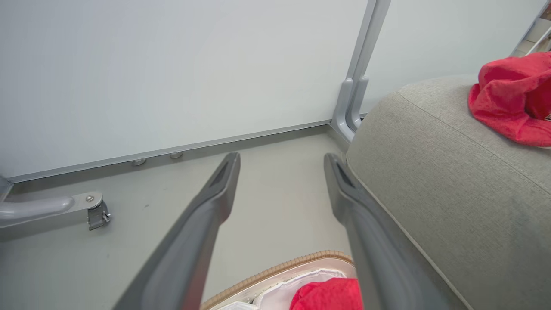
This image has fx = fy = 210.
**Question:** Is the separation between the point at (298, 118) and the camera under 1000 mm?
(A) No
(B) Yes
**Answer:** (B) Yes

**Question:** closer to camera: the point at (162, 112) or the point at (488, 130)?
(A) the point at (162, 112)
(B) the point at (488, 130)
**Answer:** (B) the point at (488, 130)

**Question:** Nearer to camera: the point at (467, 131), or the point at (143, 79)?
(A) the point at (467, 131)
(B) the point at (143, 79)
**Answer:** (A) the point at (467, 131)

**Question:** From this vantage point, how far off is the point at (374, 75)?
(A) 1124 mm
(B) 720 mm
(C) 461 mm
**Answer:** (B) 720 mm

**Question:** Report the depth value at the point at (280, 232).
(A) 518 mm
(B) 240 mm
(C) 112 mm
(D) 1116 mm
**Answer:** (A) 518 mm

